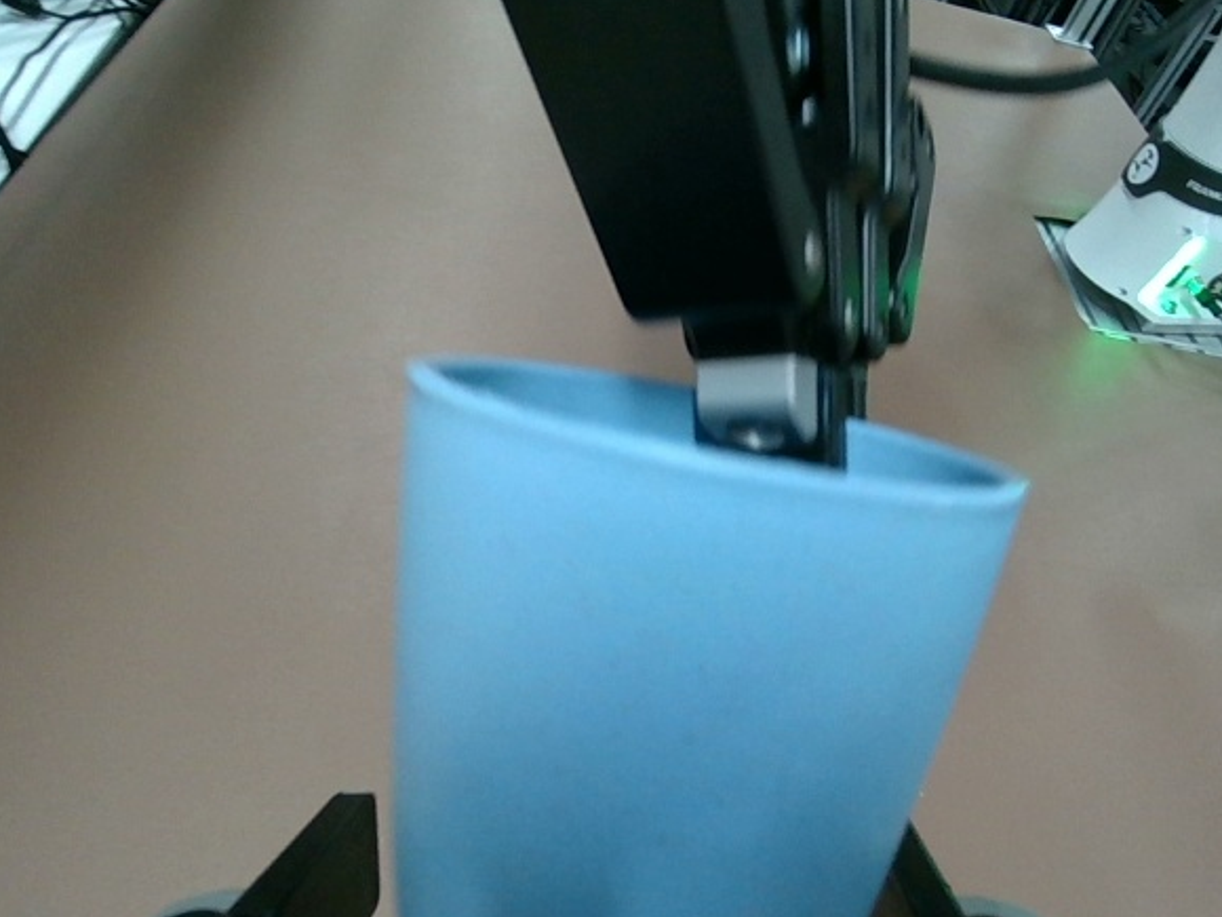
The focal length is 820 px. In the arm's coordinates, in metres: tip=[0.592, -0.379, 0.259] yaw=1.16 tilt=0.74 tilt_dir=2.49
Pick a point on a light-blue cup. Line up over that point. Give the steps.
Light-blue cup: at (681, 658)
Spot straight below the gripper: (621, 813)
Offset right in the picture ≈ -0.004 m
Offset up in the picture ≈ -0.002 m
Picture right, in the arm's axes = (cos(yaw), sin(yaw)) = (cos(1.16), sin(1.16)) = (0.399, 0.917)
Picture up, in the arm's axes = (-sin(yaw), cos(yaw)) = (-0.917, 0.399)
Move = offset right × picture right + offset up × picture up = -0.004 × (0.399, 0.917) + (-0.002) × (-0.917, 0.399) = (0.000, -0.004) m
Goal = tip + move = (0.592, -0.379) + (0.000, -0.004) = (0.592, -0.383) m
Distance to move = √(0.000² + (-0.004)²) = 0.004 m
Already lined up (within 0.02 m)? 0.004 < 0.02, so yes
